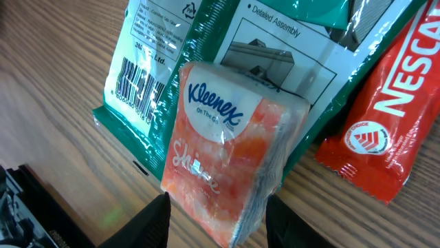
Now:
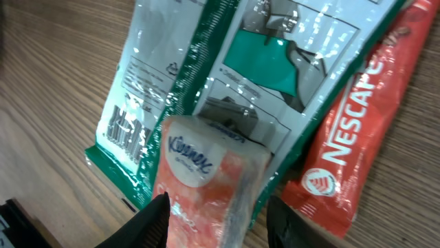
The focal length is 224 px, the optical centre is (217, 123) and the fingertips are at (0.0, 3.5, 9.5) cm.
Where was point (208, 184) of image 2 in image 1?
[237, 137]
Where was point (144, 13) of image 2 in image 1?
out of view
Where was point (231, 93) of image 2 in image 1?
[261, 34]
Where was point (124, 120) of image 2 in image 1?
[134, 75]
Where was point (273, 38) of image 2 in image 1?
out of view
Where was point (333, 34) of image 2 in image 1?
out of view
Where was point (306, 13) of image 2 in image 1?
out of view
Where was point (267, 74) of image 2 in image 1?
[311, 5]
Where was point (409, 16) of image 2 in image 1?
out of view
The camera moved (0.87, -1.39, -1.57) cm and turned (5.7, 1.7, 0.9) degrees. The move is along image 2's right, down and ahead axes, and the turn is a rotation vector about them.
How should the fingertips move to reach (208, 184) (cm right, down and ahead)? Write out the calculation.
In image 1: (237, 137)
Lens distortion: small
Corrected for the turn = (237, 137) rotated by (-5.7, -1.7, -0.9) degrees = (231, 159)
Shift in y = 159 - 184 = -25 px
Pixels from centre = 159 - 123 = 36 px
Depth = (focal length * move down - pixels from centre * move ahead) / shift = (224 * (-1.39) - 36 * (-1.57)) / (-25) = (-311.36 - (-56.52)) / (-25) = -254.84 / (-25) = 10.2 cm
Right of the camera = (x - centre x) * depth / focal length = (208 - 217) * 10.2 / 224 = -0.4 cm
Down from the camera = (y - centre y) * depth / focal length = (184 - 123) * 10.2 / 224 = 2.8 cm
From the fingertips = (right, down, depth) - fingertips = (-0.4, 2.8, 10.2) - (0.0, 3.5, 9.5) = (-0.4, -0.7, 0.7) cm
Between the fingers? maybe
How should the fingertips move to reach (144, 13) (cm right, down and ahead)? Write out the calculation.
In image 1: out of view, so can't triangulate
Depth by eye: about 13.9 cm
Right of the camera = (x - centre x) * depth / focal length = (144 - 217) * 13.9 / 224 = -4.5 cm
Down from the camera = (y - centre y) * depth / focal length = (13 - 123) * 13.9 / 224 = -6.8 cm
From the fingertips = (right, down, depth) - fingertips = (-4.5, -6.8, 13.9) - (0.0, 3.5, 9.5) = (-4.5, -10.3, 4.4) cm
Between the fingers? no
